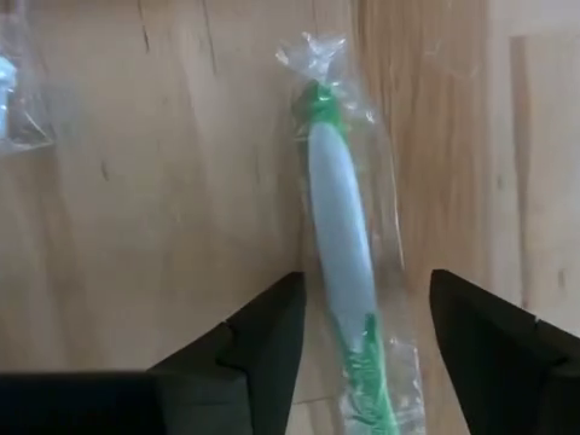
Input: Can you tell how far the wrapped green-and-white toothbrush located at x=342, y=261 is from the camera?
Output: ~0.101 meters
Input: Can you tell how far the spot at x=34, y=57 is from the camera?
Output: ~0.097 meters
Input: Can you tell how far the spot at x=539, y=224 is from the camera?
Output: ~0.104 meters
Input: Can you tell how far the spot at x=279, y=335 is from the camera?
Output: ~0.075 meters
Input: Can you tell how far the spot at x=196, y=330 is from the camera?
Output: ~0.107 meters
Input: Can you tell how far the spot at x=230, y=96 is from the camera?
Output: ~0.099 meters
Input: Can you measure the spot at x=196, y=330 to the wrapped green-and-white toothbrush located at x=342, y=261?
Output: ~0.043 meters
